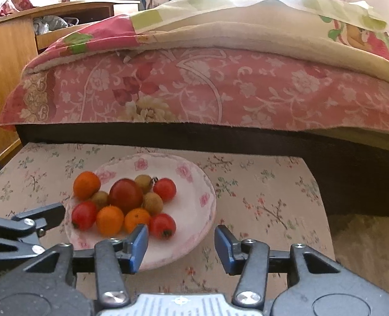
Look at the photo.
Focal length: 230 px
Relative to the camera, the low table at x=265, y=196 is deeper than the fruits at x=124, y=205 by 4.3 centimetres.
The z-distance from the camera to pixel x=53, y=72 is 37.0 centimetres.
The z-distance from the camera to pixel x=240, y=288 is 6.1 centimetres.
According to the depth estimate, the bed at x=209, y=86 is 32.7 centimetres from the camera.
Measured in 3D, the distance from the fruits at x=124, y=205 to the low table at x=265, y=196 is 18.0 centimetres.
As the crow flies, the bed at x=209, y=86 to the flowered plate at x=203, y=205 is 17.5 centimetres.
